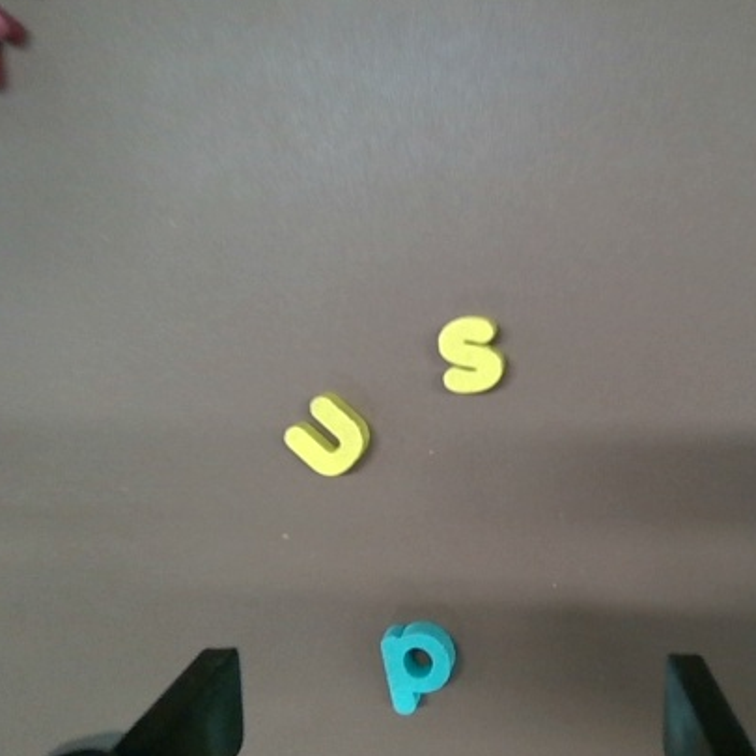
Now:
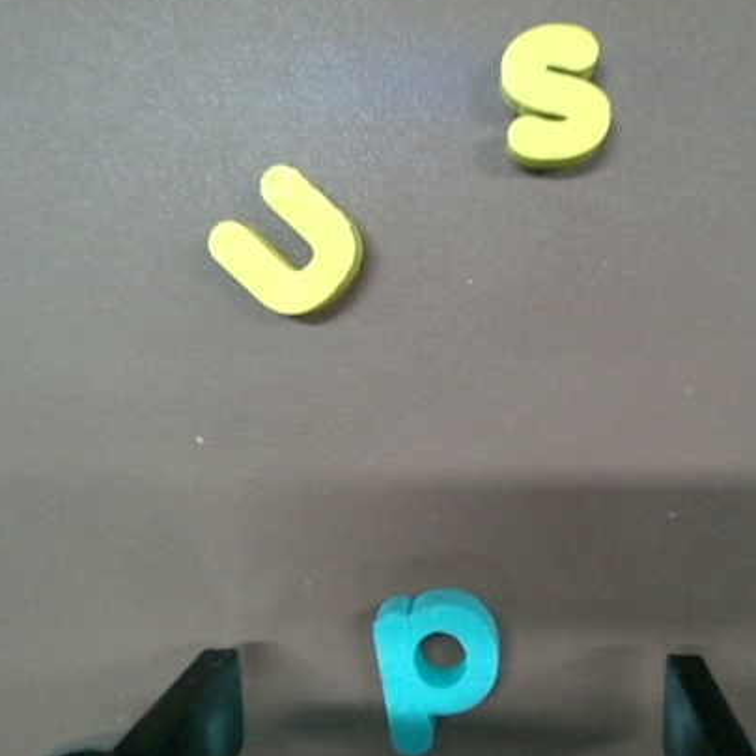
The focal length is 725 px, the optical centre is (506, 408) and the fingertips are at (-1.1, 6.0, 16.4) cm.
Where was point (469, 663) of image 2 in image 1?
[434, 665]
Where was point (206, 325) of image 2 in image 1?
[284, 479]
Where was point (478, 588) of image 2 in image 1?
[442, 622]
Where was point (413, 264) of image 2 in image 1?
[399, 445]
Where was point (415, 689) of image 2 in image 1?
[405, 679]
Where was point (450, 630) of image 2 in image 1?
[423, 647]
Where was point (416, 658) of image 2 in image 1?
[405, 662]
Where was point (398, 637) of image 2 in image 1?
[394, 650]
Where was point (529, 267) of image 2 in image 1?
[465, 445]
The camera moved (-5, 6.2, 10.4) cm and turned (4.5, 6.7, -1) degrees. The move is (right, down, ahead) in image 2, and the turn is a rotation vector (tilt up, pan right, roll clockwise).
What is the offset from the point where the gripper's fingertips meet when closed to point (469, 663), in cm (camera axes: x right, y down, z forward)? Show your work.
In image 1: (434, 665)
Lens distortion: small
With the camera's turn undone = (434, 665) rotated by (-4.5, -6.7, 1) degrees = (338, 735)
Disparity in x = 338 - 469 = -131 px
Pixels from centre = 338 - 506 = -168 px
Depth = (focal length * move right - pixels from centre * move ahead) / disparity = (725 * (-5) - (-168) * 10.4) / (-131) = (-3625 - (-1747.2)) / (-131) = -1877.8 / (-131) = 14.3 cm
Right of the camera = (x - centre x) * depth / focal length = (469 - 506) * 14.3 / 725 = -0.7 cm
Down from the camera = (y - centre y) * depth / focal length = (663 - 408) * 14.3 / 725 = 5.0 cm
From the fingertips = (right, down, depth) - fingertips = (-0.7, 5.0, 14.3) - (-1.1, 6.0, 16.4) = (0.4, -1.0, -2.1) cm
Between the fingers? maybe
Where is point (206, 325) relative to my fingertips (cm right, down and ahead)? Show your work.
In image 1: (284, 479)
Lens distortion: small
With the camera's turn undone = (284, 479) rotated by (-4.5, -6.7, 1) degrees = (182, 537)
Disparity in y = 537 - 325 = 212 px
Pixels from centre = 537 - 408 = 129 px
Depth = (focal length * move down - pixels from centre * move ahead) / disparity = (725 * 6.2 - 129 * 10.4) / 212 = (4495 - 1341.6) / 212 = 3153.4 / 212 = 14.9 cm
Right of the camera = (x - centre x) * depth / focal length = (206 - 506) * 14.9 / 725 = -6.2 cm
Down from the camera = (y - centre y) * depth / focal length = (325 - 408) * 14.9 / 725 = -1.7 cm
From the fingertips = (right, down, depth) - fingertips = (-6.2, -1.7, 14.9) - (-1.1, 6.0, 16.4) = (-5.1, -7.7, -1.5) cm
Between the fingers? no
